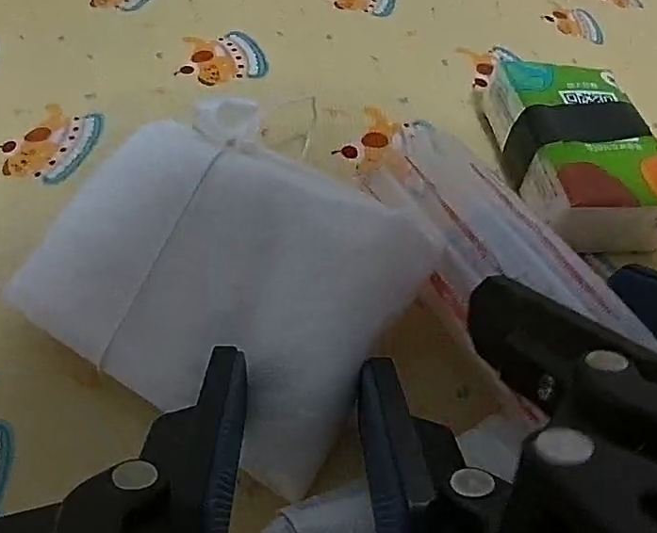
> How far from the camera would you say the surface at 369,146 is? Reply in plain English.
19.2 centimeters from the camera.
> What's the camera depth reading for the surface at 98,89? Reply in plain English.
Roughly 19.9 centimeters from the viewpoint.
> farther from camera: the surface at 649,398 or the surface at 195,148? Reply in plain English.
The surface at 195,148.
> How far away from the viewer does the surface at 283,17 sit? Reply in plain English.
Looks like 24.1 centimeters.
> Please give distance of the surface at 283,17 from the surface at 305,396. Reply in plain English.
approx 18.5 centimeters
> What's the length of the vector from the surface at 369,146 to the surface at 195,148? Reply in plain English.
About 7.3 centimeters, straight-line.
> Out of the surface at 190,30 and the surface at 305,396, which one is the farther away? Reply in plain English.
I'd go with the surface at 190,30.
